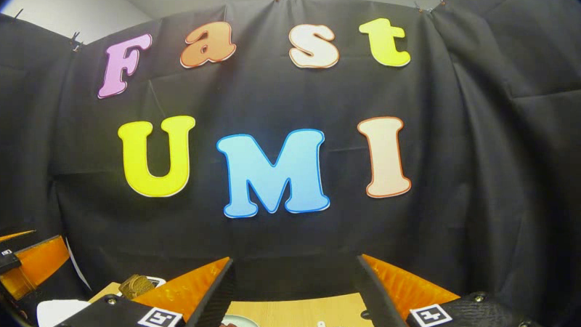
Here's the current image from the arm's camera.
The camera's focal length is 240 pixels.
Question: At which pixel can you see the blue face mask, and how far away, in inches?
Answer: I don't see any blue face mask in this image.

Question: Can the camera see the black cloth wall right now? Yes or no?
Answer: Yes

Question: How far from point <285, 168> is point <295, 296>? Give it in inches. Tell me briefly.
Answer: Around 20.2 inches, point to point.

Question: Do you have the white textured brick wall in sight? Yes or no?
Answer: No

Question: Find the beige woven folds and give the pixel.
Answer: I can't find the beige woven folds in this picture.

